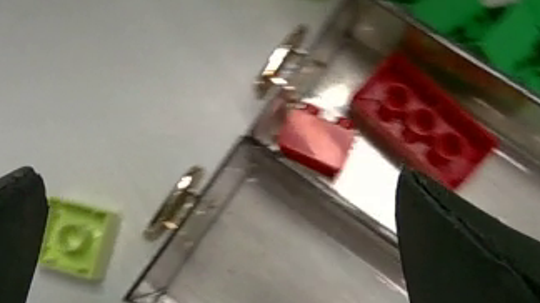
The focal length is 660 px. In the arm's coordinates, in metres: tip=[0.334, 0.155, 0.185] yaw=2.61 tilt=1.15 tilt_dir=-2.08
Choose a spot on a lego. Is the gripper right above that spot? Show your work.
Lego: at (404, 110)
Going straight down, the gripper lands at: (247, 239)
Gap right in the picture ≈ 0.072 m
Gap up in the picture ≈ 0.057 m
Picture right, in the arm's axes = (cos(yaw), sin(yaw)) = (cos(2.61), sin(2.61)) = (-0.862, 0.507)
Picture up, in the arm's axes = (-sin(yaw), cos(yaw)) = (-0.507, -0.862)
Move = gap right × picture right + gap up × picture up = 0.072 × (-0.862, 0.507) + 0.057 × (-0.507, -0.862) = (-0.091, -0.013) m
New position = tip + move = (0.334, 0.155) + (-0.091, -0.013) = (0.243, 0.142) m
Length of the move = √((-0.091)² + (-0.013)²) = 0.092 m
Lined up (within 0.02 m)? 0.092 ≥ 0.02, so no
